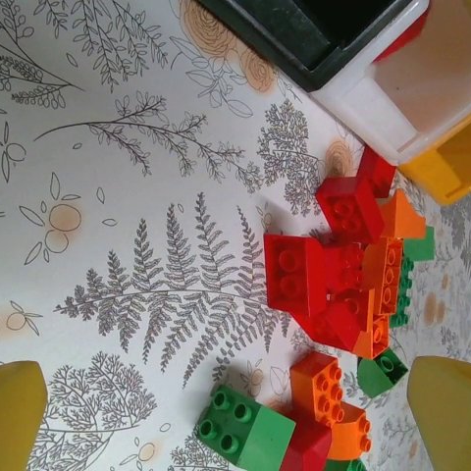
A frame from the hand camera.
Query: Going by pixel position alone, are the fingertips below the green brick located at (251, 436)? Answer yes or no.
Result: no
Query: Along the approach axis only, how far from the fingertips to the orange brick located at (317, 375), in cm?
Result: approximately 12.0 centimetres
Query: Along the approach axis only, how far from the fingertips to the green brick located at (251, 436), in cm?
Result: approximately 5.9 centimetres
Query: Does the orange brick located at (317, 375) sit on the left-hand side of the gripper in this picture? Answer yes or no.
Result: no
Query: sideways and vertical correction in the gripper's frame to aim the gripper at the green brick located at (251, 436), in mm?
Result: 14 millimetres right, then 103 millimetres down
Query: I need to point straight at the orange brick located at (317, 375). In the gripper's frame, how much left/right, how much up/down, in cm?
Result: 6.3 centimetres right, then 12.3 centimetres down
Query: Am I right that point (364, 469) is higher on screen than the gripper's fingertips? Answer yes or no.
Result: no
